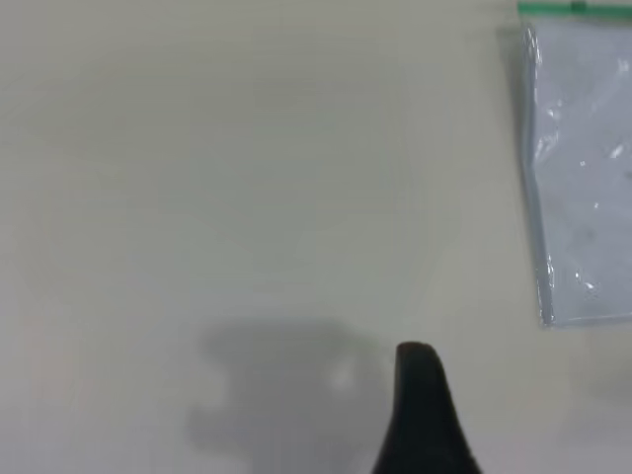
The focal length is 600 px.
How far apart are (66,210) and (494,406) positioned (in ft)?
1.101

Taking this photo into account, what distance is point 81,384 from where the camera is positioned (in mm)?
420

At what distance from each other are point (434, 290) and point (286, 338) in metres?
0.112

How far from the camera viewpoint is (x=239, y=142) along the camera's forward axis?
17.96 inches

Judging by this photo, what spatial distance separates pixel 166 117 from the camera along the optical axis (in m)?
0.459

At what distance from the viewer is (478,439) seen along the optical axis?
1.375 feet

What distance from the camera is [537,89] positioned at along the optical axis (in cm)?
45.4

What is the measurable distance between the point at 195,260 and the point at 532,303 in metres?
0.245

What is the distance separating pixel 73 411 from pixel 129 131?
0.670ft

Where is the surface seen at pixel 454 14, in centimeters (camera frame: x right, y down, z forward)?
(10.4, -18.1, 48.0)

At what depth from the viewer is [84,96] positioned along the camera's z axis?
1.514 feet

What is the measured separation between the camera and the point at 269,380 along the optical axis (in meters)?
0.423

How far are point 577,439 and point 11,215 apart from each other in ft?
1.411

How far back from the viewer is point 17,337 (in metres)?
0.425

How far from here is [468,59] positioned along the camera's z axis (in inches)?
18.61

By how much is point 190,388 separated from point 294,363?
0.074 meters

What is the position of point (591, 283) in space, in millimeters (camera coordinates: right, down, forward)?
(193, 29, 440)

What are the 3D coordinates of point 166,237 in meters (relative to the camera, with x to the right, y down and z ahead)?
(-0.114, -0.005, 0.441)
